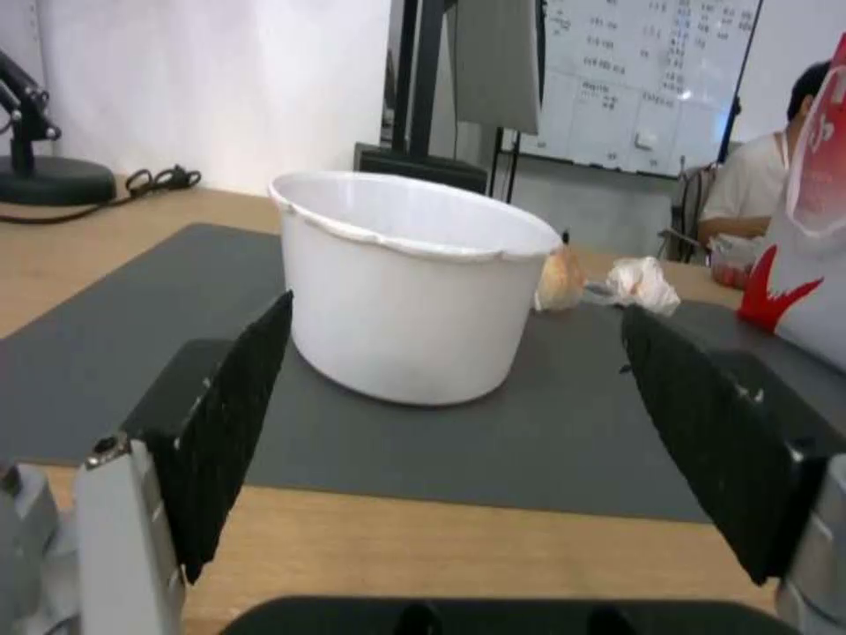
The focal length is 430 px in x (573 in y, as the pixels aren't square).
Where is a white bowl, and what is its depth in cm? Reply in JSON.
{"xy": [406, 282], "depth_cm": 24.7}
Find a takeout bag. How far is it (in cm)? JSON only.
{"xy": [816, 238], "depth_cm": 47.5}
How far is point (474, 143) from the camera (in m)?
2.852
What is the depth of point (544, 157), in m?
2.854
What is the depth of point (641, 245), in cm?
329.8
